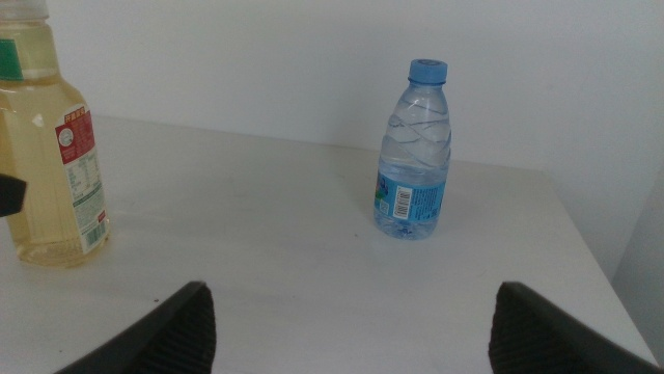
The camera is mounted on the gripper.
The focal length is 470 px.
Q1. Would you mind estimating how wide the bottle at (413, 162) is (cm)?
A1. 6.2 centimetres

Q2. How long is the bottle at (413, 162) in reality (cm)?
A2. 17.1 centimetres

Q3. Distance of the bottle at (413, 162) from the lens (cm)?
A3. 42.3 centimetres

